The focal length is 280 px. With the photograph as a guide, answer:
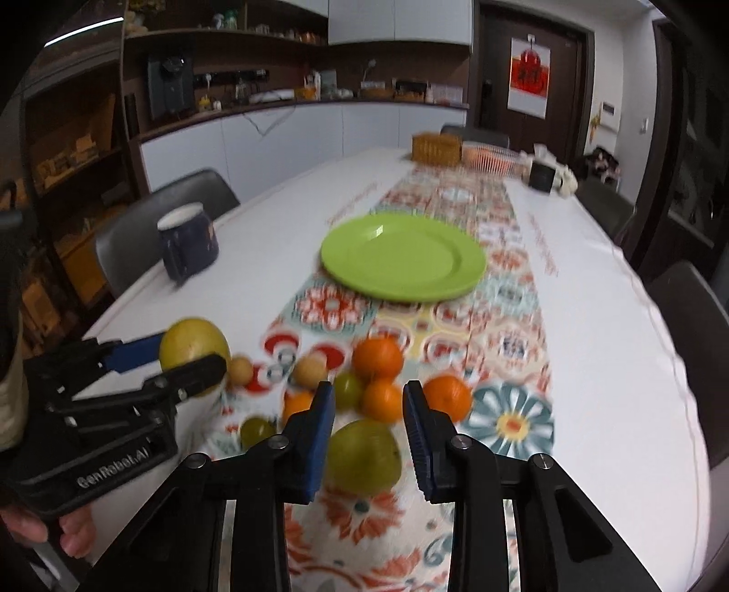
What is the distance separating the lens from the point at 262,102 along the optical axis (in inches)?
40.90

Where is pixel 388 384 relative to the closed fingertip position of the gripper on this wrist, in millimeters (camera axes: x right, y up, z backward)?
(13, -15, -71)

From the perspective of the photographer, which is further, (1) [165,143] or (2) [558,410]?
(1) [165,143]

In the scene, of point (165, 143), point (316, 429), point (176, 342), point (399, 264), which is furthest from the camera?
point (165, 143)

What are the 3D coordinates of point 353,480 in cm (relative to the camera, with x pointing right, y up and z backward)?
(-0.9, -9.6, -14.1)

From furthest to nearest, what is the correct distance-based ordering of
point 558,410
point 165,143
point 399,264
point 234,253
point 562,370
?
point 165,143 > point 234,253 > point 399,264 > point 562,370 > point 558,410

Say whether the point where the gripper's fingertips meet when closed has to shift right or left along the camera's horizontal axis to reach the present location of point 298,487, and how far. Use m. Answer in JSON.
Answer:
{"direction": "left", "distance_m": 0.019}

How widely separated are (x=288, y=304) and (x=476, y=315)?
21.1 centimetres

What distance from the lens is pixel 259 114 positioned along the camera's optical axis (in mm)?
996

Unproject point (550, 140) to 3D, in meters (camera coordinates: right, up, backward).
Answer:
(1.496, 1.434, -1.627)

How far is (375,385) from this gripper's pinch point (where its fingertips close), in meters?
0.073

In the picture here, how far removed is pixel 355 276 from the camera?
321mm

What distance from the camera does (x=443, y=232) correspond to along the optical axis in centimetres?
40.9

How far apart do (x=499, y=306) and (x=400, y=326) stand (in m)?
0.127

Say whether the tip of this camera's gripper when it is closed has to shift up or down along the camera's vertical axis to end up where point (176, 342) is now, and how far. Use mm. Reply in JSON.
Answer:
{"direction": "up", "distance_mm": 20}

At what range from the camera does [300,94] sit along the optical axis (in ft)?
4.559

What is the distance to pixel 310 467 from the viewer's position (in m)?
0.069

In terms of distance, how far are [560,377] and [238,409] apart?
0.304 metres

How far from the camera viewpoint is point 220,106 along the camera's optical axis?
0.990m

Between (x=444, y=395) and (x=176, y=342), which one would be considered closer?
(x=176, y=342)

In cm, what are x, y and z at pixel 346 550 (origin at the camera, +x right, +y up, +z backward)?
(-1.4, -15.2, -13.2)

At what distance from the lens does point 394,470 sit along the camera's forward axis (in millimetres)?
146

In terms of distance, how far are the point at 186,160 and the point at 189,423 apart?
102.7 cm

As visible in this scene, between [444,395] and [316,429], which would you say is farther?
[444,395]

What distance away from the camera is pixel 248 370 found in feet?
0.726

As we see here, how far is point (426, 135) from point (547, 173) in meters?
0.448

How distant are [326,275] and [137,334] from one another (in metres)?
0.264
